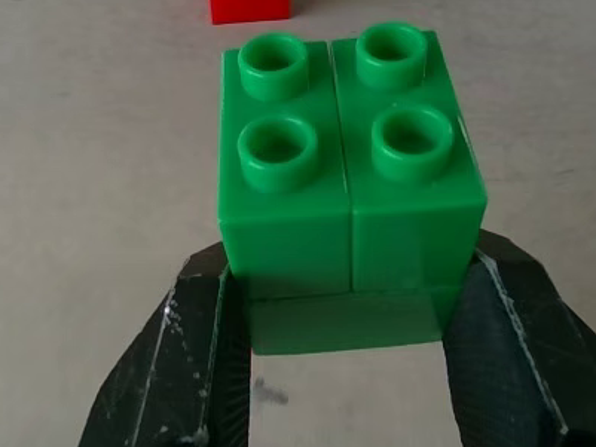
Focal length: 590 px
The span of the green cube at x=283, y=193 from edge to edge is 1.6 cm.
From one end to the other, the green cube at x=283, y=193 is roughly 3.8 cm.
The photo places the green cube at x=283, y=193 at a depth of 7.5 cm.
